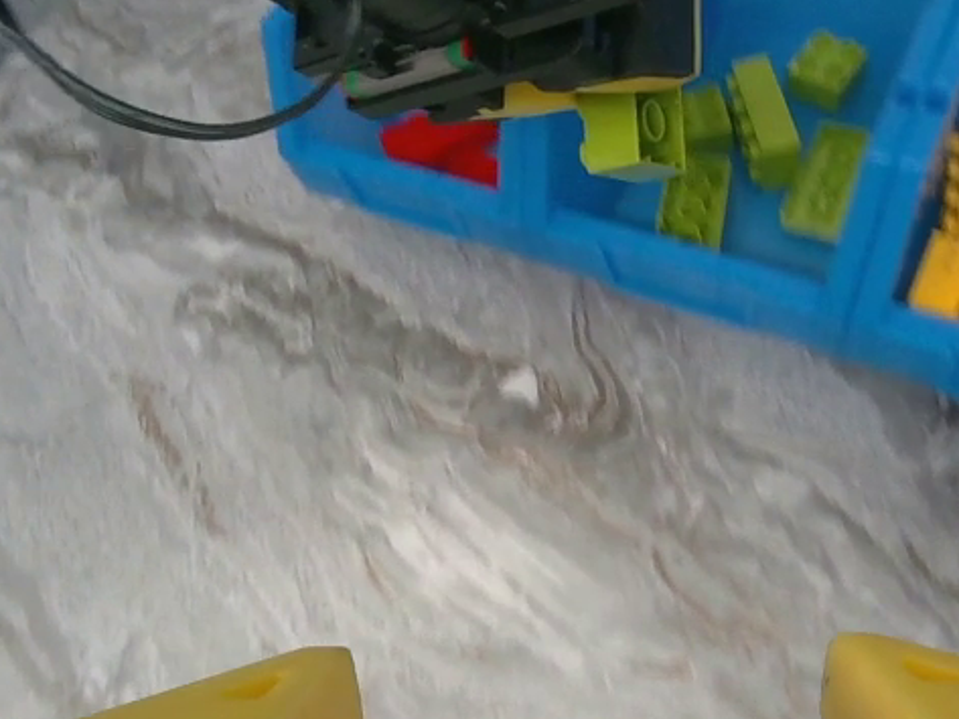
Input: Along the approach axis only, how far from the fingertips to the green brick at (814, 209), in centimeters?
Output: 31 centimeters.
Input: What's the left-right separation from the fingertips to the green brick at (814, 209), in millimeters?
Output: 114 millimeters right.
